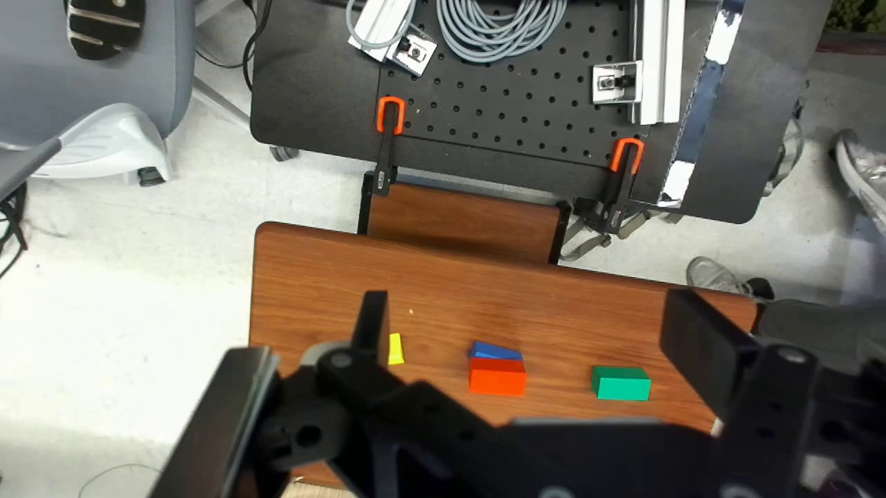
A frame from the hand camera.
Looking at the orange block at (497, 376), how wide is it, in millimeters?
Around 40 mm

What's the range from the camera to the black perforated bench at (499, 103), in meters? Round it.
Around 0.56 m

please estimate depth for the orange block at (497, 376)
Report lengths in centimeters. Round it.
Around 59 cm

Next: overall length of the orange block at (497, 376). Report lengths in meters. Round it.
Around 0.07 m

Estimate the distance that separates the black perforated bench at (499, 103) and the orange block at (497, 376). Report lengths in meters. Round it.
Around 0.31 m

